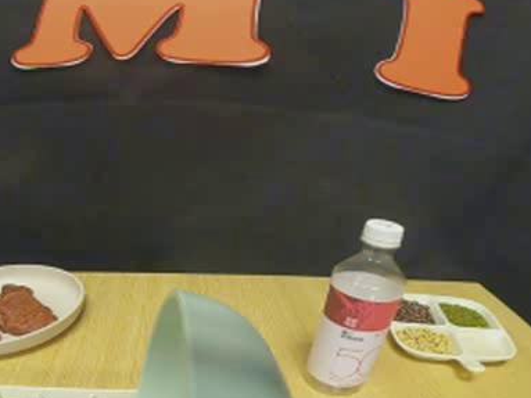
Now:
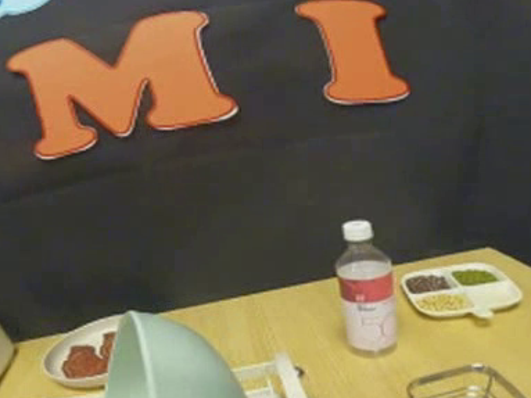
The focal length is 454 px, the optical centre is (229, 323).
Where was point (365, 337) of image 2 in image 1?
[332, 369]
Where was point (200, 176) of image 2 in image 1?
[180, 121]
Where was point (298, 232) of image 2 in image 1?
[272, 215]
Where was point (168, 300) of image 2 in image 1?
[87, 258]
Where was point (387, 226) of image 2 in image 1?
hidden
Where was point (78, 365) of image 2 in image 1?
out of view
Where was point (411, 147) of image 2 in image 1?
[436, 154]
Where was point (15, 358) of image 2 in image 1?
out of view
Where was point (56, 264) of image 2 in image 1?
out of view
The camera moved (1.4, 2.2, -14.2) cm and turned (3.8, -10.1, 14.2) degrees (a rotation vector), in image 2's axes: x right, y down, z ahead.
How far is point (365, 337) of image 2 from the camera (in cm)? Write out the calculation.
In image 1: (332, 369)
Lens distortion: too large to triangulate
Depth by eye ≈ 48.8 cm
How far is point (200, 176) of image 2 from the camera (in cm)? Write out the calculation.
In image 1: (180, 121)
Lens distortion: too large to triangulate
Depth by eye ≈ 70.7 cm
